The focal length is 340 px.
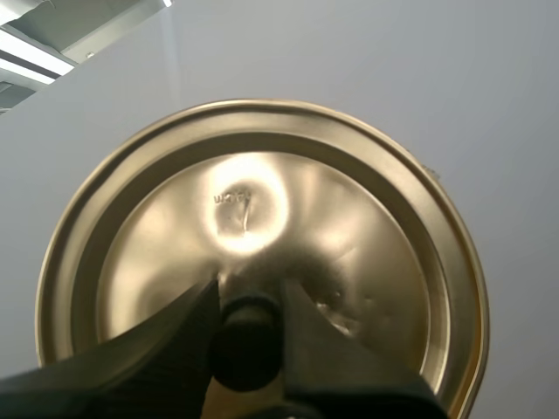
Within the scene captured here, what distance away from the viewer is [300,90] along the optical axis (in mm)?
374

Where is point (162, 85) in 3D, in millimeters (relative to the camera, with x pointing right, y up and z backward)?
(-134, 131, -374)

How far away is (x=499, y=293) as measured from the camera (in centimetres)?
36.5

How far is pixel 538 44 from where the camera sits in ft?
1.205

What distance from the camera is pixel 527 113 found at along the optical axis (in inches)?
14.39

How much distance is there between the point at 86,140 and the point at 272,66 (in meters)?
0.222

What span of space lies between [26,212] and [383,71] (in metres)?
0.428

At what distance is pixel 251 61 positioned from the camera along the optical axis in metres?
0.374

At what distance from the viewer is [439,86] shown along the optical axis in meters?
0.369

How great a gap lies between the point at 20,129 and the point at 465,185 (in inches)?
19.45

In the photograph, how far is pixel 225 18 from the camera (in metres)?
0.373

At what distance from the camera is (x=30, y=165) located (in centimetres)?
37.8

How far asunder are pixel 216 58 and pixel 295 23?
0.316 ft

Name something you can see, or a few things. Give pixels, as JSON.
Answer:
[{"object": "lid", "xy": [349, 218]}]

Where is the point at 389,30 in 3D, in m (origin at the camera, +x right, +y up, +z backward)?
(0.117, 0.192, -0.373)
